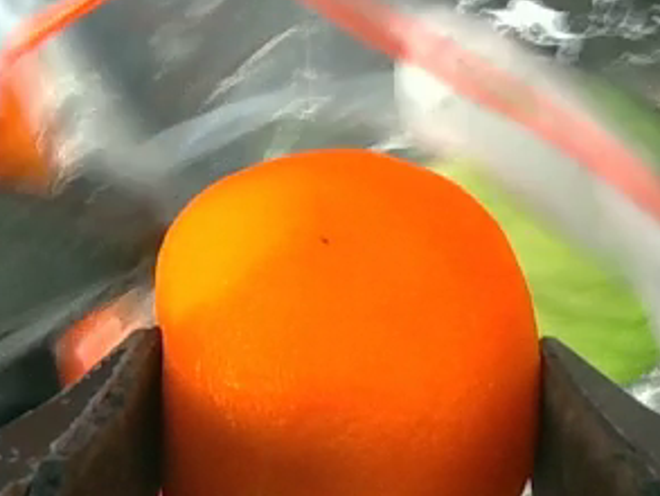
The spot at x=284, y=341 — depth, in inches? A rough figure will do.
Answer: 4in
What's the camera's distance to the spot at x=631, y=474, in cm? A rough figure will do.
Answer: 9cm
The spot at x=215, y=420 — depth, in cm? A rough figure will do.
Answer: 12cm
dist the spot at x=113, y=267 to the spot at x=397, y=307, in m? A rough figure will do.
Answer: 0.07m
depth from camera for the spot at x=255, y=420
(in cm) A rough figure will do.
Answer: 11cm
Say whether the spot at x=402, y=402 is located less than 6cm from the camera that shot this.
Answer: no
